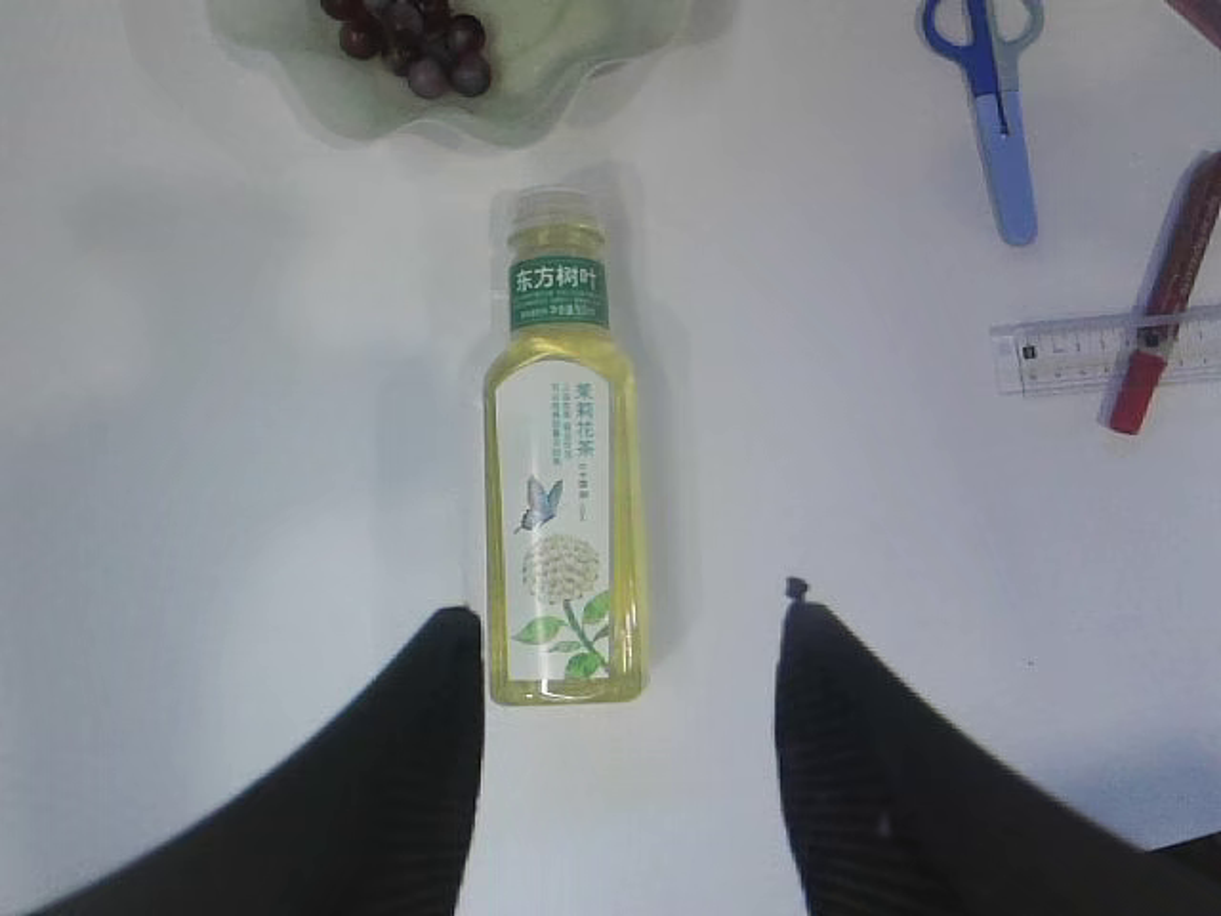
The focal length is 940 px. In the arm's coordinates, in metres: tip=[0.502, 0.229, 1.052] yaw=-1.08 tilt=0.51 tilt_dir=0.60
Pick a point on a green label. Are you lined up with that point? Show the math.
Green label: pixel (554, 291)
Spot straight below the gripper: (660, 593)
Offset right in the image ~ -0.041 m
Offset up in the image ~ 0.121 m
Image right, in the arm's axes = (cos(yaw), sin(yaw)) = (cos(-1.08), sin(-1.08)) = (0.471, -0.882)
Image up, in the arm's axes = (-sin(yaw), cos(yaw)) = (0.882, 0.471)
Move = offset right * image right + offset up * image up = -0.041 * (0.471, -0.882) + 0.121 * (0.882, 0.471) = (0.087, 0.093) m
New position = tip + move = (0.502, 0.229) + (0.087, 0.093) = (0.589, 0.322) m
Length of the move = sqrt(0.087**2 + 0.093**2) = 0.127 m
Lined up (within 0.02 m)? 0.127 >= 0.02, so no
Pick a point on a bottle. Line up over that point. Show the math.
Bottle: pixel (561, 466)
Spot straight below the gripper: (660, 593)
Offset right in the image ~ -0.036 m
Offset up in the image ~ 0.049 m
Image right, in the arm's axes = (cos(yaw), sin(yaw)) = (cos(-1.08), sin(-1.08)) = (0.471, -0.882)
Image up, in the arm's axes = (-sin(yaw), cos(yaw)) = (0.882, 0.471)
Move = offset right * image right + offset up * image up = -0.036 * (0.471, -0.882) + 0.049 * (0.882, 0.471) = (0.026, 0.055) m
New position = tip + move = (0.502, 0.229) + (0.026, 0.055) = (0.528, 0.284) m
Length of the move = sqrt(0.026**2 + 0.055**2) = 0.061 m
Lined up before the move (within 0.02 m)? 0.061 >= 0.02, so no
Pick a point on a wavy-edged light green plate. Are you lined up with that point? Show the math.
Wavy-edged light green plate: pixel (544, 42)
Spot straight below the gripper: (660, 593)
Offset right in the image ~ -0.053 m
Offset up in the image ~ 0.253 m
Image right, in the arm's axes = (cos(yaw), sin(yaw)) = (cos(-1.08), sin(-1.08)) = (0.471, -0.882)
Image up, in the arm's axes = (-sin(yaw), cos(yaw)) = (0.882, 0.471)
Move = offset right * image right + offset up * image up = -0.053 * (0.471, -0.882) + 0.253 * (0.882, 0.471) = (0.198, 0.166) m
New position = tip + move = (0.502, 0.229) + (0.198, 0.166) = (0.700, 0.395) m
Length of the move = sqrt(0.198**2 + 0.166**2) = 0.258 m
Lined up (within 0.02 m)? 0.258 >= 0.02, so no
